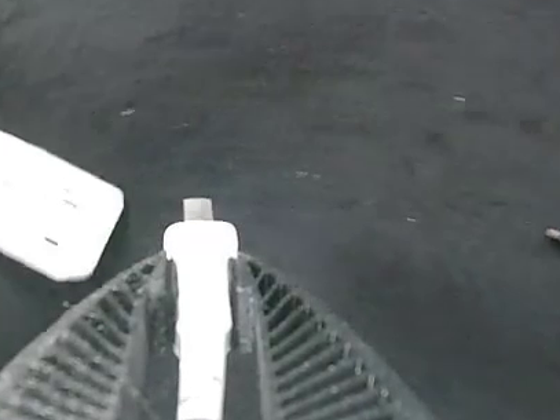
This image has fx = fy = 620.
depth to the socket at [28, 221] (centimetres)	17.8
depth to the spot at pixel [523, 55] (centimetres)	20.0
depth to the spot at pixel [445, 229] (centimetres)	19.7
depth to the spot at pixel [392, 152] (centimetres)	19.8
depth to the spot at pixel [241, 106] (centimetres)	19.7
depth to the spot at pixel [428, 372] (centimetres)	19.4
